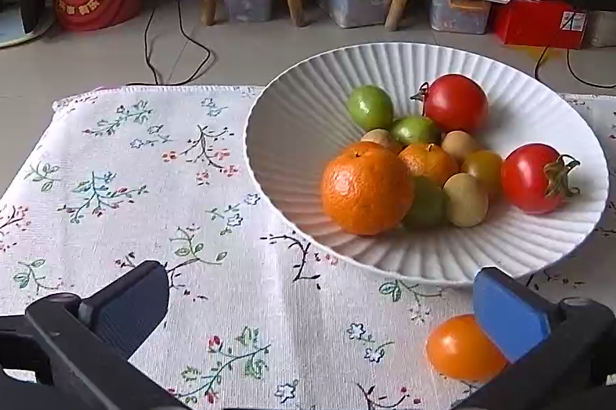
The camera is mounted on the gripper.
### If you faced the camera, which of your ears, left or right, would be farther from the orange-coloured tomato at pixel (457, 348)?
Right

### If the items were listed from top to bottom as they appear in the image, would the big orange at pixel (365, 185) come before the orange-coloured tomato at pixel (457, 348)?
Yes

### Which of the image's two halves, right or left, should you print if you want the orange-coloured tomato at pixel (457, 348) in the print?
Right

